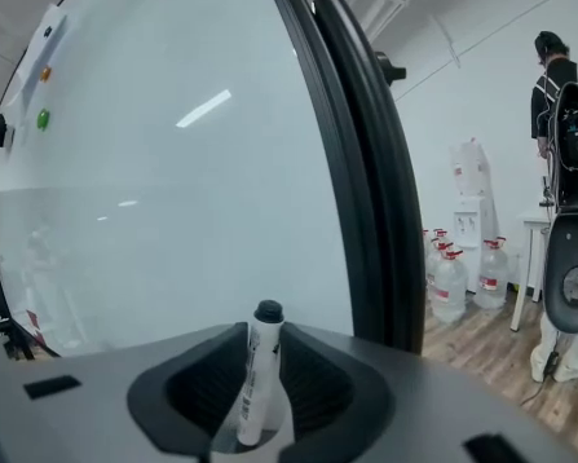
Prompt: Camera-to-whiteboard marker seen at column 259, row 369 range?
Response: 9.8 cm

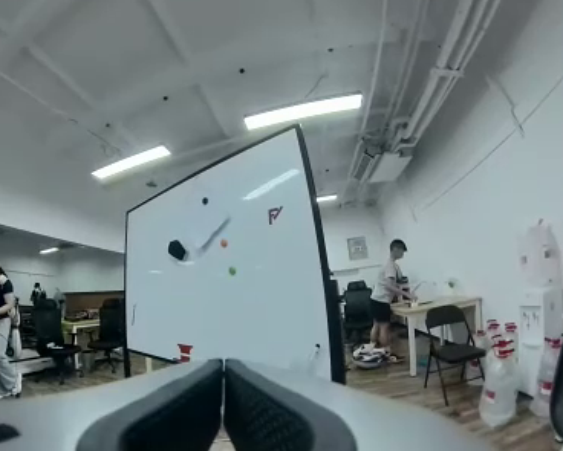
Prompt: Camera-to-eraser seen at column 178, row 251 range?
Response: 97.9 cm

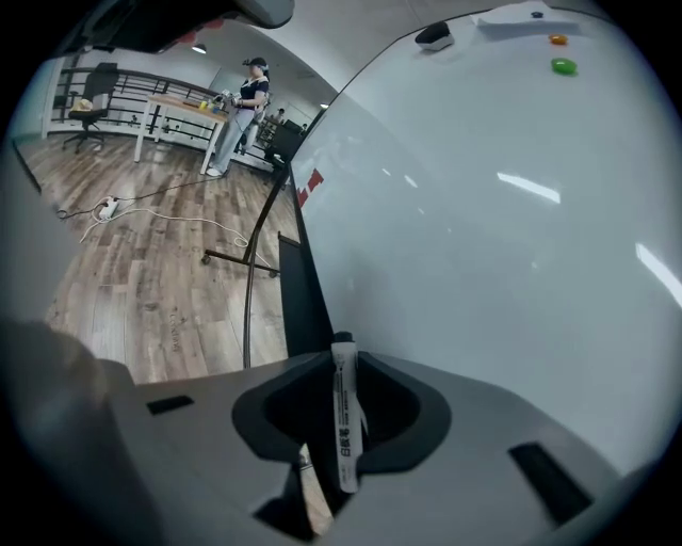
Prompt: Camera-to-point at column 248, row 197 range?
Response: 195.6 cm

